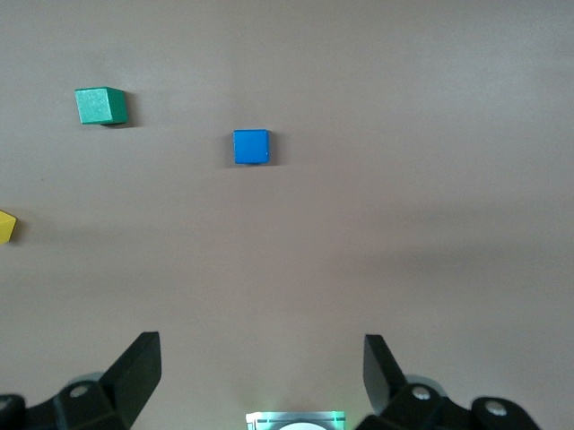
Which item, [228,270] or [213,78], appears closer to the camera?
[213,78]

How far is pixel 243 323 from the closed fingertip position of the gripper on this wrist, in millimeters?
485

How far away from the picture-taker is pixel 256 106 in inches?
21.34

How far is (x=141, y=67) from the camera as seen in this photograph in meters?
0.532

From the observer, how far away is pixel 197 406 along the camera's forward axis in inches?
26.17

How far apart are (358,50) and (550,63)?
292 mm

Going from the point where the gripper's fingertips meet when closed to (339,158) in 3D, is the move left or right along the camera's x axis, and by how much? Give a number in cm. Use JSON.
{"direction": "right", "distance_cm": 9.1}

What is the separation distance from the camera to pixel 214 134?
0.553 metres

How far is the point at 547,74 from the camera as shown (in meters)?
0.526

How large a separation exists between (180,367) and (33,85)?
0.539 metres

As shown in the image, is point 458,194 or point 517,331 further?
point 517,331

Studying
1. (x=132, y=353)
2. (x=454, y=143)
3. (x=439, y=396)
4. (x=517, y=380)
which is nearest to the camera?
(x=439, y=396)

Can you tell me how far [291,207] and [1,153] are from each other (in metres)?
0.483

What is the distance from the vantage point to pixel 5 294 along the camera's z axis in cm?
61.8

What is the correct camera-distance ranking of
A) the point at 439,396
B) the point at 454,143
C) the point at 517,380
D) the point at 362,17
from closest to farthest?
the point at 439,396 → the point at 362,17 → the point at 454,143 → the point at 517,380

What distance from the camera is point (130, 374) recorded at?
0.394 feet

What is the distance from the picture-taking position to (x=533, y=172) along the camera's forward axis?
1.831 ft

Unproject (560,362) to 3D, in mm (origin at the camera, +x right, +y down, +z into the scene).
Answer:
(497, 268, 632)

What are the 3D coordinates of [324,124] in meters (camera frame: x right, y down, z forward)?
(0.055, -0.146, 0.547)

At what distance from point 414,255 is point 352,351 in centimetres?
21.0

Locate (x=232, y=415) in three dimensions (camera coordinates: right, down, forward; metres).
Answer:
(-0.110, 0.386, 0.668)

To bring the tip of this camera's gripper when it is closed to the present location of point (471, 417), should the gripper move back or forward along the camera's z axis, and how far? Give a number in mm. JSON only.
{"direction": "back", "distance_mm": 65}

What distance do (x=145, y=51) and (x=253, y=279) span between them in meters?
0.402

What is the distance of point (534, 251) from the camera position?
58.7 cm

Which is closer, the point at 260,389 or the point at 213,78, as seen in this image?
the point at 213,78

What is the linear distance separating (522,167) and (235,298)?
0.527m

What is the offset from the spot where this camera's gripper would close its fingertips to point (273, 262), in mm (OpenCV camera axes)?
(-17, 20, 435)
